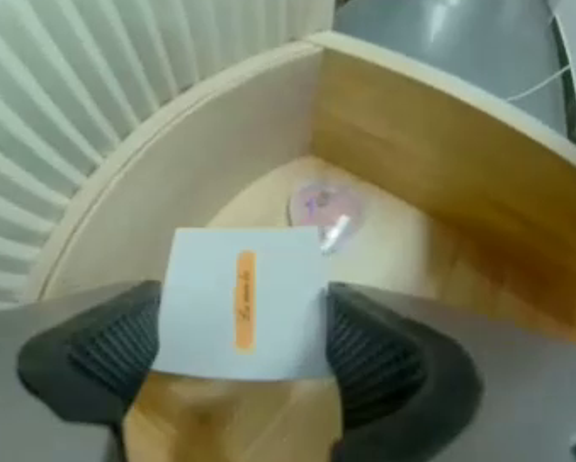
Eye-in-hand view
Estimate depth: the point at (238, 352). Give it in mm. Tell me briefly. Measured from the camera, the point at (238, 352) is 100 millimetres away.
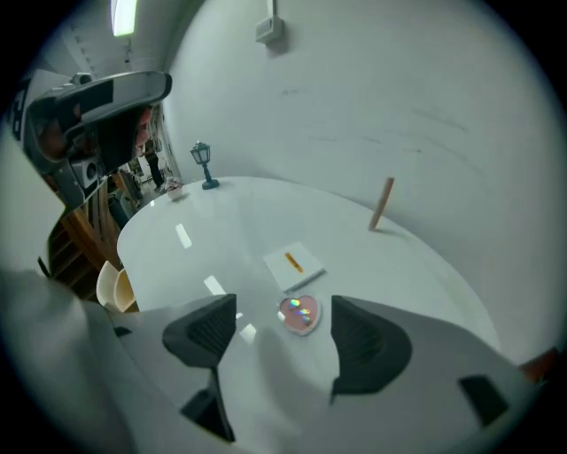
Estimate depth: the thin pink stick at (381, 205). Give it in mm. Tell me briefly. Measured from the camera, the thin pink stick at (381, 205) is 219 millimetres away.
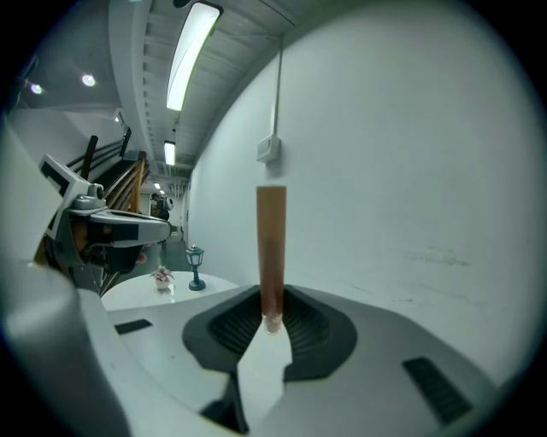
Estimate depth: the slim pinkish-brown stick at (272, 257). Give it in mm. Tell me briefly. Measured from the camera, the slim pinkish-brown stick at (272, 257) is 77 millimetres away.
